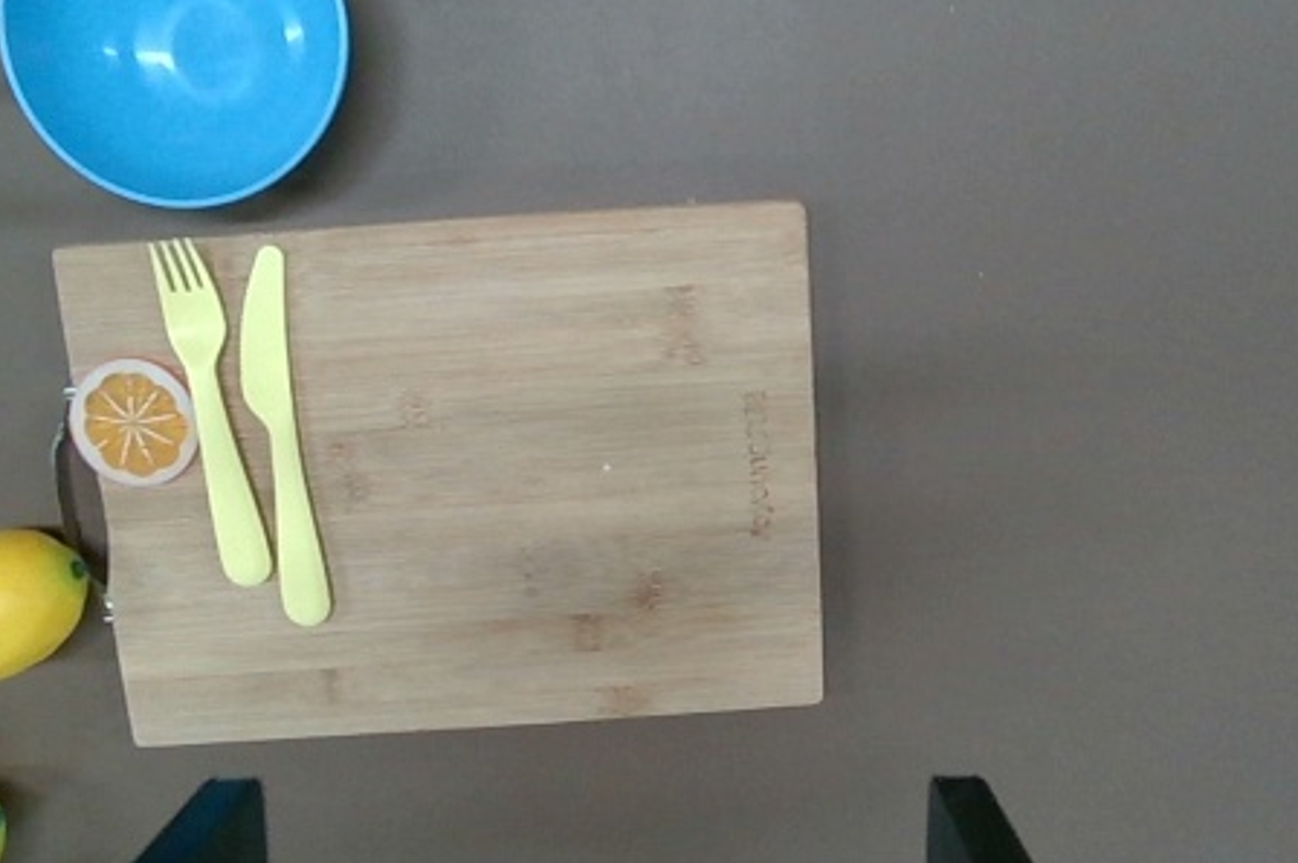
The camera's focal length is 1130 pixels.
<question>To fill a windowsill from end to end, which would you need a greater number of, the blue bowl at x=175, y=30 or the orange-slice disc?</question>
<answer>The orange-slice disc</answer>
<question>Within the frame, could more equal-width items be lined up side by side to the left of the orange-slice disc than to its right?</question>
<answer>No</answer>
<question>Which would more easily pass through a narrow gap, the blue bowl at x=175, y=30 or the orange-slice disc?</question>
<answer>The orange-slice disc</answer>
